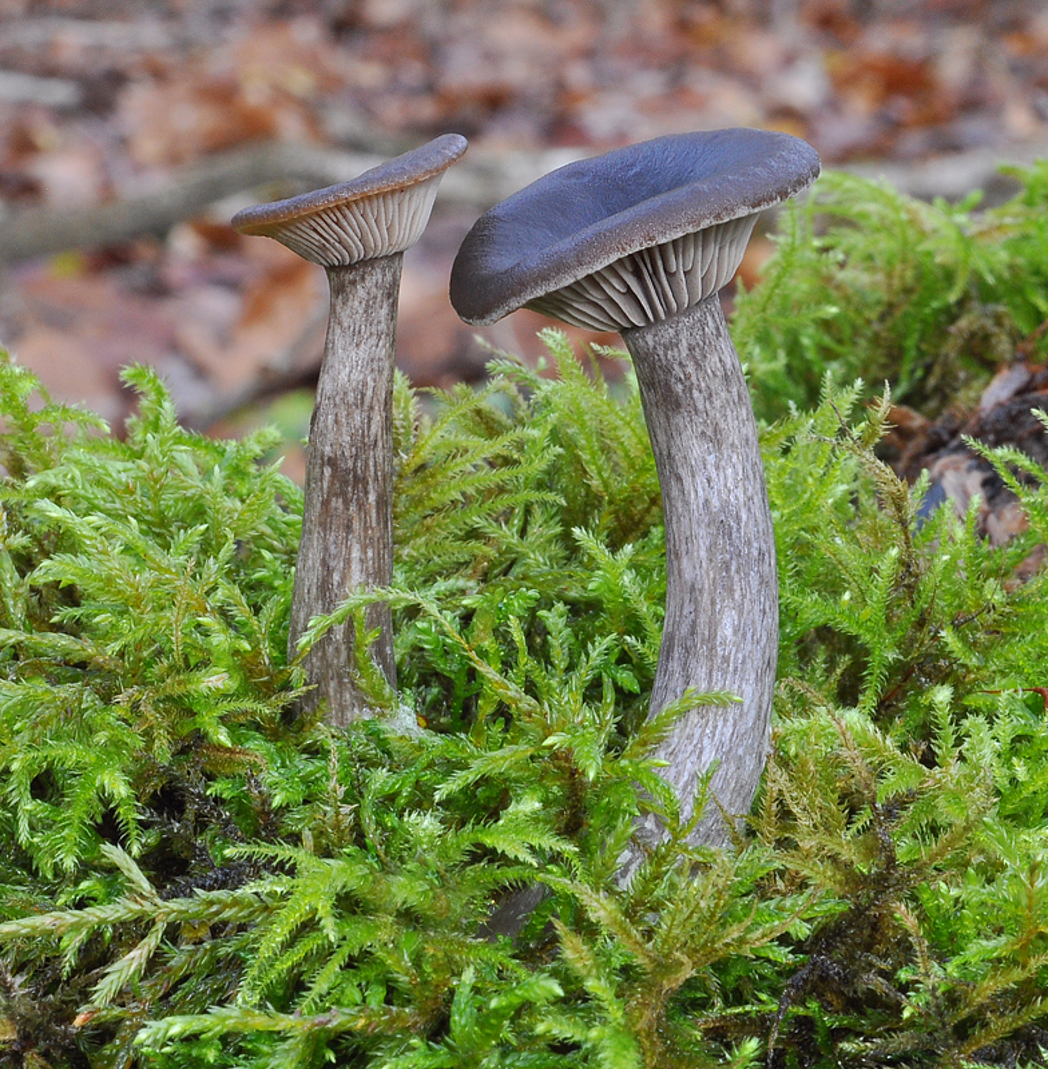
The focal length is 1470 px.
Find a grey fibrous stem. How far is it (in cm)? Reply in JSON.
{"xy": [711, 559], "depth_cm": 18.0}
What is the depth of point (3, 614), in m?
0.195
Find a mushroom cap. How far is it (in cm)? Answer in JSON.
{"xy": [627, 226], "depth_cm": 15.5}
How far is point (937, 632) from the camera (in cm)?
19.6
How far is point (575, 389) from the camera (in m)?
0.222
